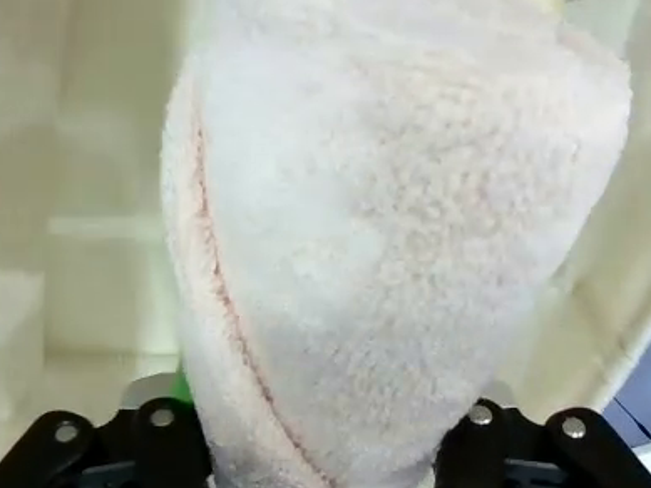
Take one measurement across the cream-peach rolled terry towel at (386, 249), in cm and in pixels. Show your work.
True size ≈ 6.9 cm
Edges: (163, 144), (529, 317)
Size in pixels = sqrt((529 - 163)^2 + (317 - 144)^2) = 405 px
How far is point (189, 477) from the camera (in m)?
0.092
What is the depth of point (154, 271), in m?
0.260
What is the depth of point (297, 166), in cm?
8.6
